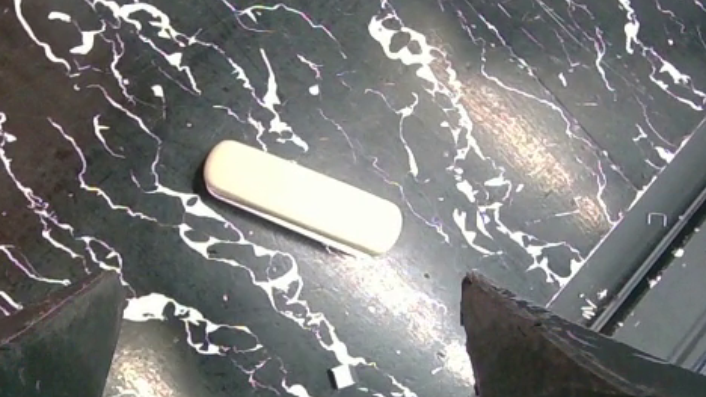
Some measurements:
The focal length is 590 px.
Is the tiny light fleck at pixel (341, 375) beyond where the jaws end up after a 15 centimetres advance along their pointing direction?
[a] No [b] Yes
a
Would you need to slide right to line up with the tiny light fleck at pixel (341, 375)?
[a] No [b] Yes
b
